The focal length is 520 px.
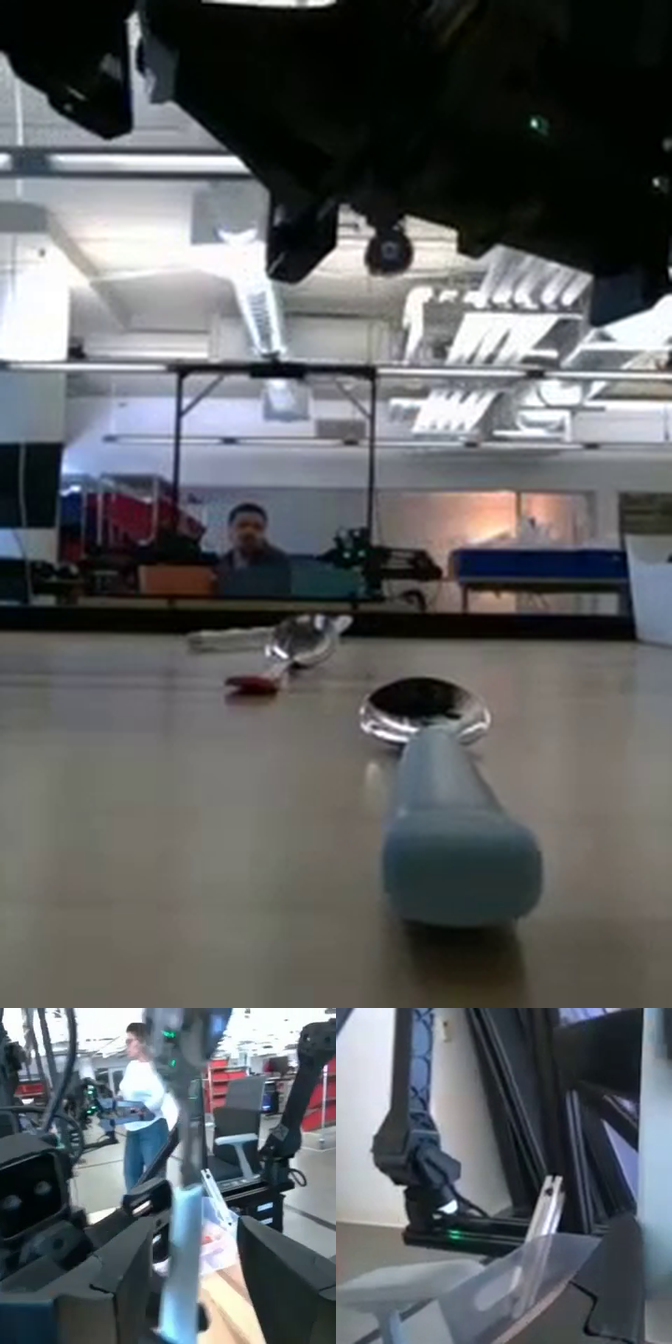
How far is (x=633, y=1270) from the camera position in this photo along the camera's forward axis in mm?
77

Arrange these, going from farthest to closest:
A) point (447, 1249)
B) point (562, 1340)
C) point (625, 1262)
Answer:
point (447, 1249) > point (625, 1262) > point (562, 1340)

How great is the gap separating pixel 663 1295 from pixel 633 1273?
0.068 feet

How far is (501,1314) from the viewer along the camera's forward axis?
496 millimetres

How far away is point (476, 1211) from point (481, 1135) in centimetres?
235.3

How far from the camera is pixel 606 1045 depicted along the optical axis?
0.128m

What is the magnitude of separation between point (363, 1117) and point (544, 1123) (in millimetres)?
2597

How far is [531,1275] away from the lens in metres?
0.516

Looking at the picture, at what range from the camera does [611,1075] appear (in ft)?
0.429

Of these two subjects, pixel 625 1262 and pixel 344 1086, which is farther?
pixel 344 1086

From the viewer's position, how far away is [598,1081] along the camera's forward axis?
132 mm

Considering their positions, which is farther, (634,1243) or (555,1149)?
(555,1149)

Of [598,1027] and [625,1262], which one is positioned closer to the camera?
[625,1262]

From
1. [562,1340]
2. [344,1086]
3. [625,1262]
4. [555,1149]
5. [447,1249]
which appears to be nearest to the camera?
[562,1340]

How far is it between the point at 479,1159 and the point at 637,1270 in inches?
118.69

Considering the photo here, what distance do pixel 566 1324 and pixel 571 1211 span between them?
0.482 meters

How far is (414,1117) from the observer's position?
69.7 cm

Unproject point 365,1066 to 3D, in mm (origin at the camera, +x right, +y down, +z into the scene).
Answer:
(-686, -573, 2901)

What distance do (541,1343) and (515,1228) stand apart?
62.1 cm

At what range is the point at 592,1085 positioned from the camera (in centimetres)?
13.3

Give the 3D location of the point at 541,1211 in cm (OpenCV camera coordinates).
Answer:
(4.0, 3.6, 54.0)

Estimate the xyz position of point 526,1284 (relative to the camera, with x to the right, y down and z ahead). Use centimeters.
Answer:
(2.4, 10.4, 51.3)

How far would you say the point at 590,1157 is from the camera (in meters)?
0.544
